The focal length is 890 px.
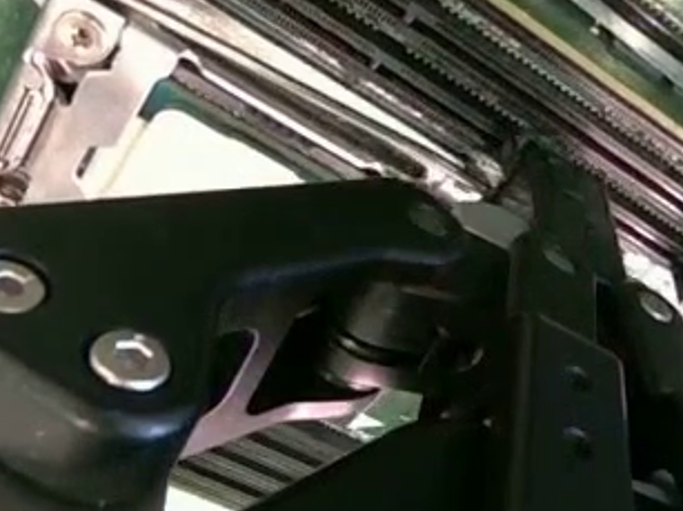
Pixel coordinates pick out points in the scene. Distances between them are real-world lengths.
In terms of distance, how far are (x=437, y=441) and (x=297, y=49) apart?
0.280 ft

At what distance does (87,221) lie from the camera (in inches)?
3.59

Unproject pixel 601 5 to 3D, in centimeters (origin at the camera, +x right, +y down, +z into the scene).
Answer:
(3.9, -3.8, 12.8)

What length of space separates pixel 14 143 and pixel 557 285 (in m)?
0.105

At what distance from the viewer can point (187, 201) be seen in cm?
10.1

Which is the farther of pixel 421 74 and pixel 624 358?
pixel 421 74

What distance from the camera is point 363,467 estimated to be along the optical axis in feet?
0.262

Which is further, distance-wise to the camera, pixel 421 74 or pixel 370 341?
pixel 421 74

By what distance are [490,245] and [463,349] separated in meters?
0.020

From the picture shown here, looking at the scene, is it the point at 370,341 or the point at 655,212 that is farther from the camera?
the point at 655,212

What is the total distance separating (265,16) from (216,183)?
0.033 metres

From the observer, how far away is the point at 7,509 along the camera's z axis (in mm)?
75

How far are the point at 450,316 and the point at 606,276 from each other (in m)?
0.027

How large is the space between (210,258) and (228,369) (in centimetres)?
1.4

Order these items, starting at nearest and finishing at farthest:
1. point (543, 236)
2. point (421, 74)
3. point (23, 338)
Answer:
point (23, 338) < point (543, 236) < point (421, 74)

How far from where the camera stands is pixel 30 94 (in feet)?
0.528

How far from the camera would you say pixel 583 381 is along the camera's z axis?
92mm

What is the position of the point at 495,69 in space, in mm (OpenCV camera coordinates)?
(26, -31, 147)

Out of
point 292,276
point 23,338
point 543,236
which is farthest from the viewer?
point 543,236

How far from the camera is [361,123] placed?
15.8 cm

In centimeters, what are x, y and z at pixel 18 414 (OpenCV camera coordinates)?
(-2.5, 1.3, 7.5)

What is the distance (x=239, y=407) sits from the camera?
0.103 metres

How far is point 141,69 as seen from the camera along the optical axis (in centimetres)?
15.3
